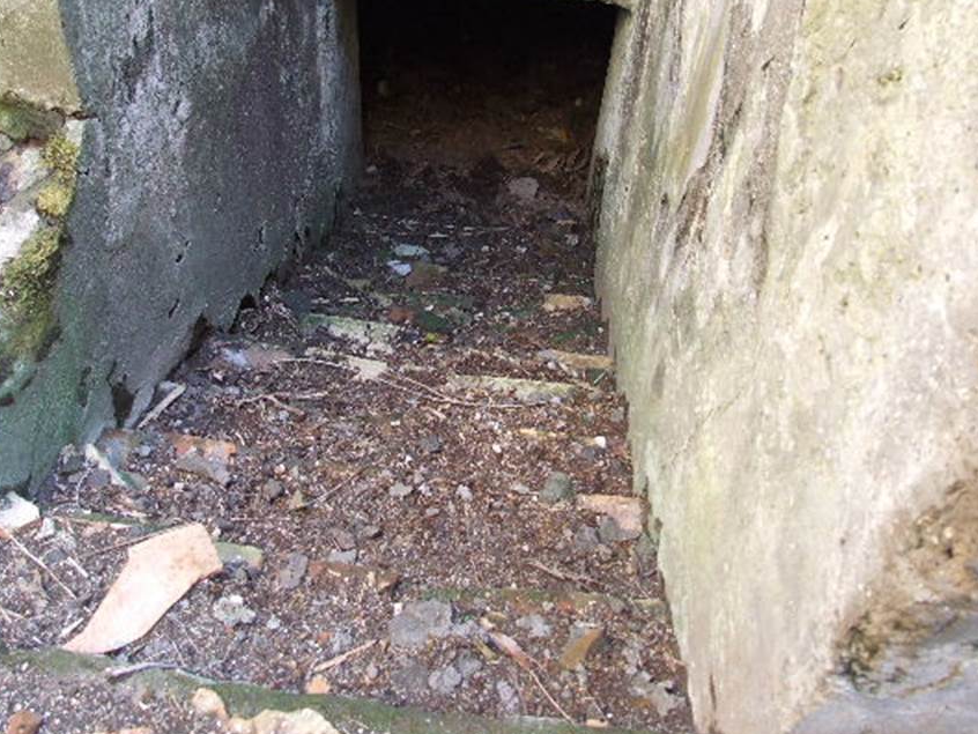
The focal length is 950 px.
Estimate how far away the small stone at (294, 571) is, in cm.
189.0
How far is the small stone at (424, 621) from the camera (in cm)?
177.1
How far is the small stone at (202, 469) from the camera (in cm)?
228.1
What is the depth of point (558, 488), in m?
2.363
